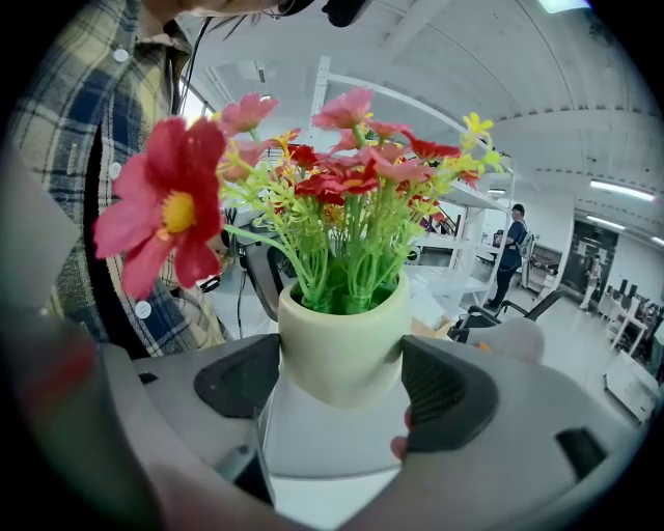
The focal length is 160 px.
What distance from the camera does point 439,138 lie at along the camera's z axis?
36.48 inches
